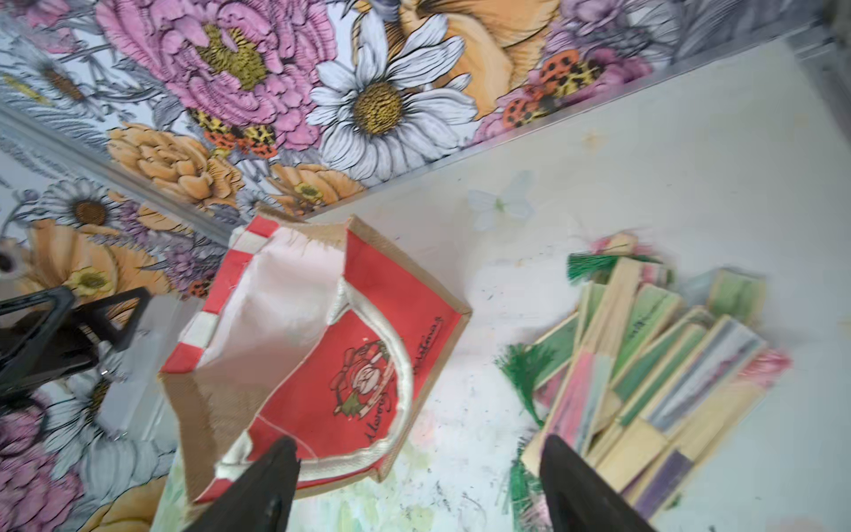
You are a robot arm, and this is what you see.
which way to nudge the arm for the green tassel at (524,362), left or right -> right
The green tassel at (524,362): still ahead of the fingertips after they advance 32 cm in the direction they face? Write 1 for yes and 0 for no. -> 0
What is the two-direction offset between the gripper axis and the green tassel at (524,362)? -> right: 12.3 cm and down: 15.6 cm
